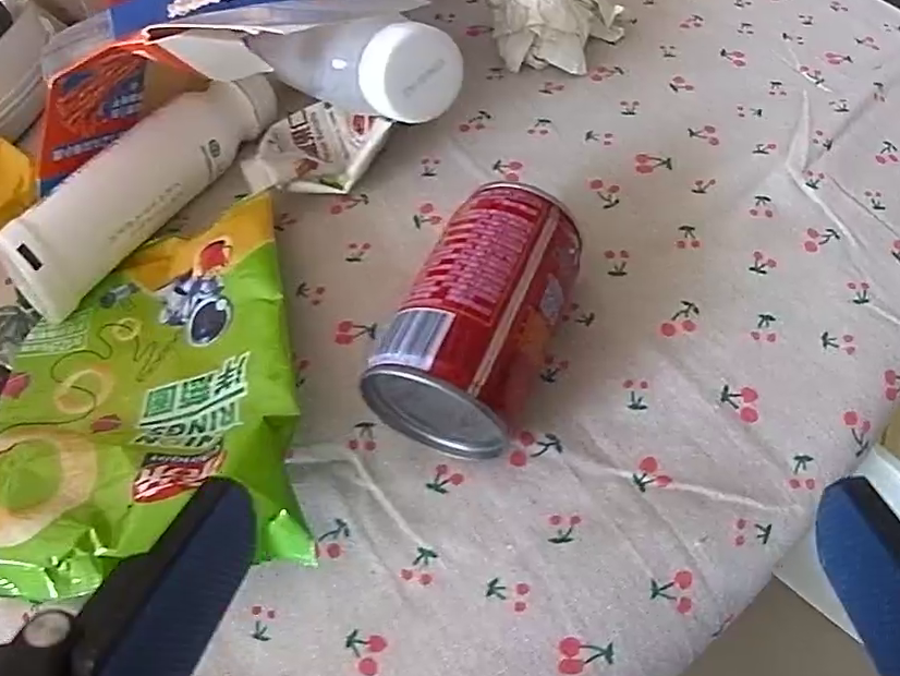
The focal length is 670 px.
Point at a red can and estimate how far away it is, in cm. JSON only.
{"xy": [450, 374], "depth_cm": 18.9}
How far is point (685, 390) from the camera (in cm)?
23.7
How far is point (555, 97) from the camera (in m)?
0.339
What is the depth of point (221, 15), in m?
0.234
